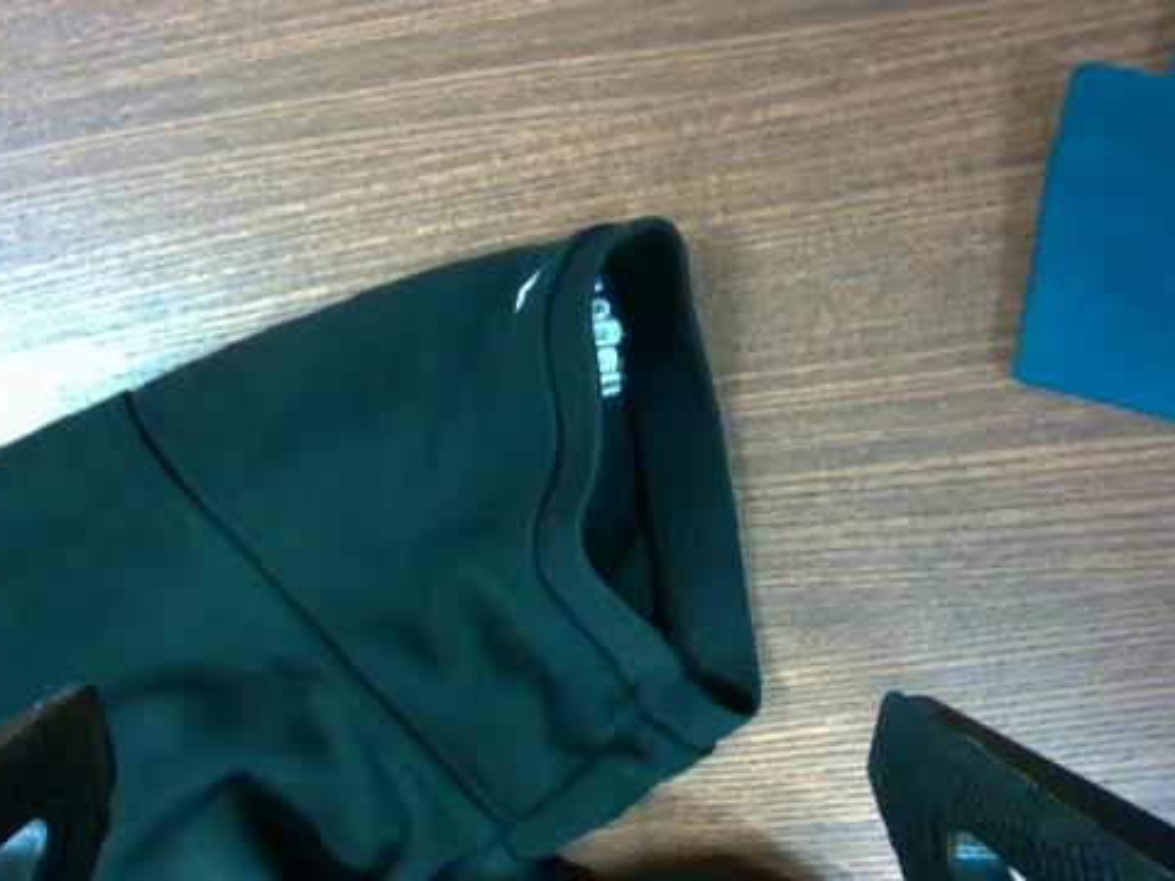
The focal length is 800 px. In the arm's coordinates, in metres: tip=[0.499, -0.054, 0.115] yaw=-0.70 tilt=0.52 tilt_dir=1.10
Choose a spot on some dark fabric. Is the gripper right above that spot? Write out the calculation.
Dark fabric: pixel (268, 549)
Where the gripper would land: (566, 605)
Error right in the image ≈ -0.085 m
Error up in the image ≈ 0.014 m
Image right, in the arm's axes = (cos(yaw), sin(yaw)) = (cos(-0.70), sin(-0.70)) = (0.765, -0.644)
Image up, in the arm's axes = (-sin(yaw), cos(yaw)) = (0.644, 0.765)
Move = error right * image right + error up * image up = -0.085 * (0.765, -0.644) + 0.014 * (0.644, 0.765) = (-0.056, 0.065) m
Target = tip + move = (0.499, -0.054) + (-0.056, 0.065) = (0.443, 0.011) m
Length of the move = sqrt((-0.056)^2 + 0.065^2) = 0.086 m
Lined up (within 0.02 m)? 0.086 >= 0.02, so no
